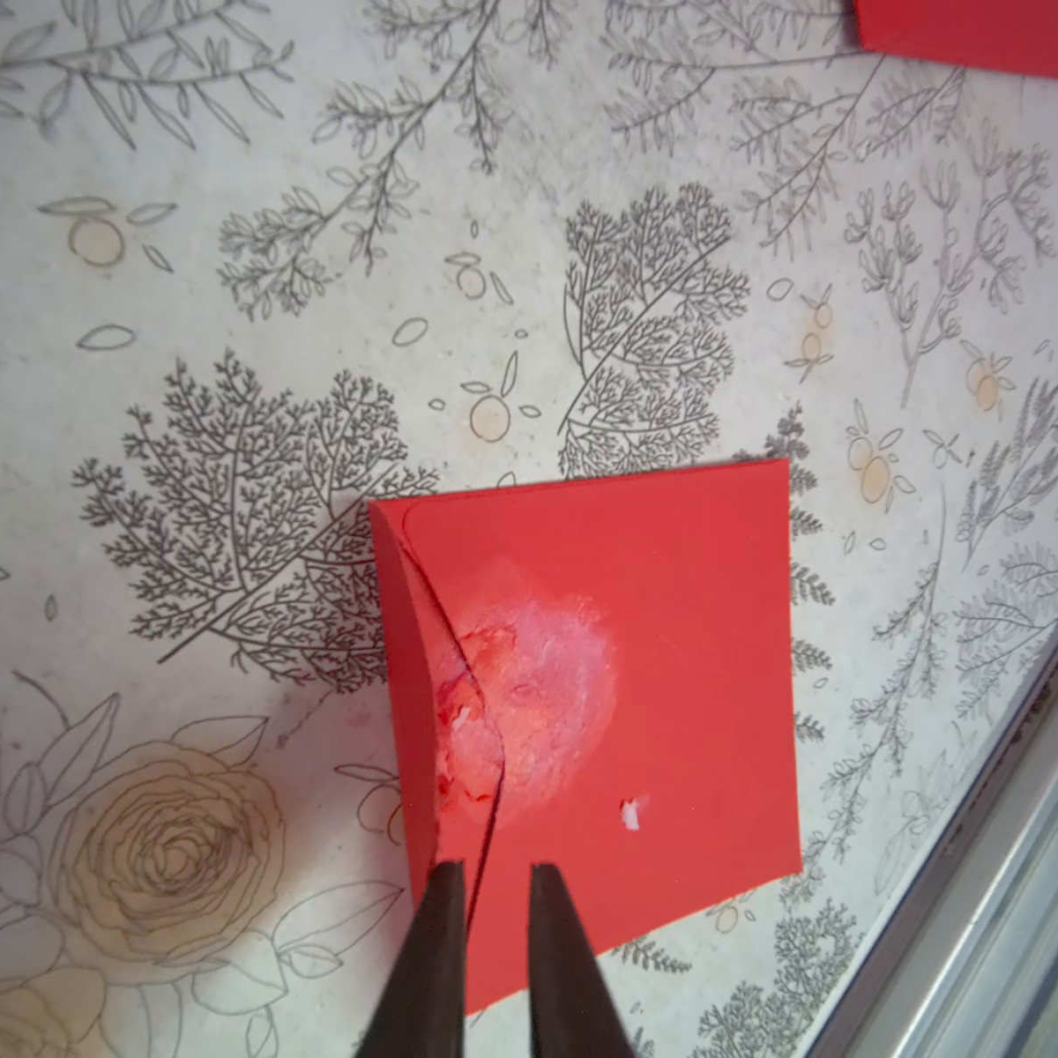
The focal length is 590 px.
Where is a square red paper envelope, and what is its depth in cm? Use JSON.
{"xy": [589, 607], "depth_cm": 13.4}
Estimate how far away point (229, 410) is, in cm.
10.3
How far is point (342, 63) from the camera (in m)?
0.105
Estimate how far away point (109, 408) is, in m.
0.096
